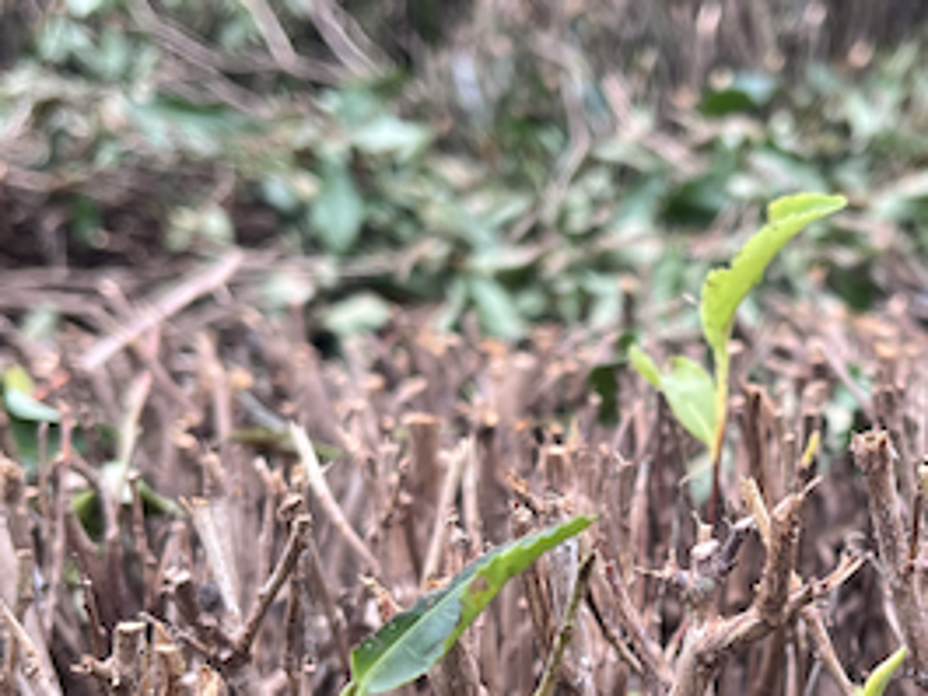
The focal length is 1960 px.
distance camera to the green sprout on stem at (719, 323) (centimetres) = 34.7
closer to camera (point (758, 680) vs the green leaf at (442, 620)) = green leaf at (442, 620)
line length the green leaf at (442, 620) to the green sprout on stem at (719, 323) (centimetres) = 9.6
